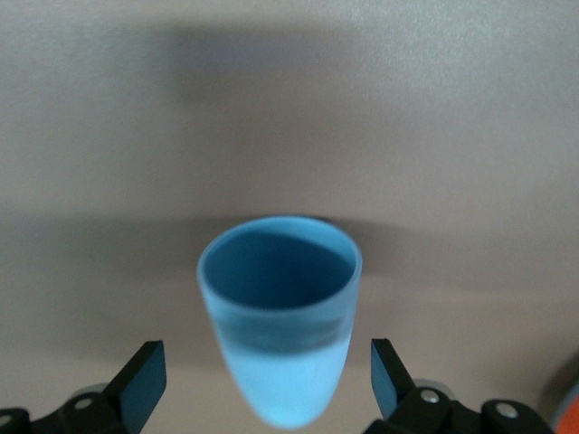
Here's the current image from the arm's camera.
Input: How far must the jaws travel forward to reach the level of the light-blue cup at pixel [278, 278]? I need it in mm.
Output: Approx. 52mm
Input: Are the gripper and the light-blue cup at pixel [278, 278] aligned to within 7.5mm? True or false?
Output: False
